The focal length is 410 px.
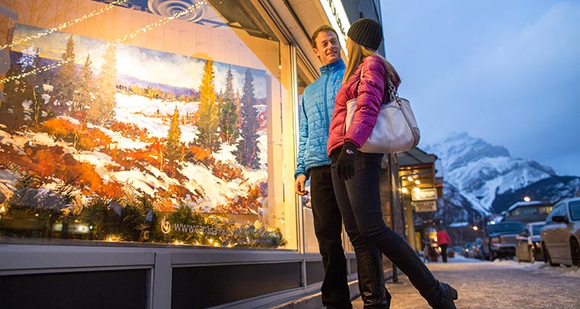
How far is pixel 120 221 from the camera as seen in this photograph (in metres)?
2.32

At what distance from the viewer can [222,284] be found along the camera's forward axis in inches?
101

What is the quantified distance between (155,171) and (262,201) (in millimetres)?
1046

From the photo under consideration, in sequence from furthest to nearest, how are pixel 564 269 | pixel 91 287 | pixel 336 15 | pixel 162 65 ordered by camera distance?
pixel 564 269 > pixel 336 15 > pixel 162 65 > pixel 91 287

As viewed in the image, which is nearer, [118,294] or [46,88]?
[118,294]

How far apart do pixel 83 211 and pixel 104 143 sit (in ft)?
4.76

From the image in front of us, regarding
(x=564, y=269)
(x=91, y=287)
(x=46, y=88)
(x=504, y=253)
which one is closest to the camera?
(x=91, y=287)

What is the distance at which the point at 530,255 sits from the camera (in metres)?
14.3

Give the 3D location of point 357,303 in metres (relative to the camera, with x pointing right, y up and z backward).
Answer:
(0.67, -1.48, -4.07)

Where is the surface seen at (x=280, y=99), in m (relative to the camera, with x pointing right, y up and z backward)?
(-0.11, 0.60, -4.50)

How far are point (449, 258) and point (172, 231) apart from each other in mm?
31795

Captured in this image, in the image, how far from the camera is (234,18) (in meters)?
4.02

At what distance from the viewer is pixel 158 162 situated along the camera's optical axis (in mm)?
3615

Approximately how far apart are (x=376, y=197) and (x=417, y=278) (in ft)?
1.50

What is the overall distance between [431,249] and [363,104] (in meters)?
21.8

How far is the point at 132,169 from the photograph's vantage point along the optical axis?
11.4ft

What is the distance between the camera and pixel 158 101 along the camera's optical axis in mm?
3982

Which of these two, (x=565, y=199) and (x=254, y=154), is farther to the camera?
(x=565, y=199)

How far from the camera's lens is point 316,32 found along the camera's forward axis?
9.60 ft

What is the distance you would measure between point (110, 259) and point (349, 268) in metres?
4.51

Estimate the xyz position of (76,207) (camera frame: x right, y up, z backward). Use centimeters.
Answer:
(-112, -28, -215)

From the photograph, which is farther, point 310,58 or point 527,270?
point 527,270

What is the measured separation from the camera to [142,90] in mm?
3928
